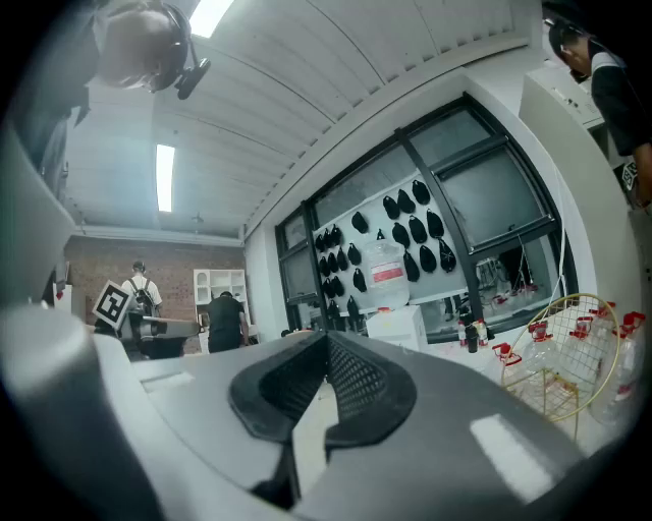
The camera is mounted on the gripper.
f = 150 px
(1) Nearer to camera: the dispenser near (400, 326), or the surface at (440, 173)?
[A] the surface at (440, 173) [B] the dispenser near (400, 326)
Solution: B
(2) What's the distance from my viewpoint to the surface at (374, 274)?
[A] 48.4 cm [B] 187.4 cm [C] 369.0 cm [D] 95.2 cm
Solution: D
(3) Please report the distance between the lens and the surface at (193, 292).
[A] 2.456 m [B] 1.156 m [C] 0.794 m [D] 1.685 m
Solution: A
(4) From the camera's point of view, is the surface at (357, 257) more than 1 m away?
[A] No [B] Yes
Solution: B
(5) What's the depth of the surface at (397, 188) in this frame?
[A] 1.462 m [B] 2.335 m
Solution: A
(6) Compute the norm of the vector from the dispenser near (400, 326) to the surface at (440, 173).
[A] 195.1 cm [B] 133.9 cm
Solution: B
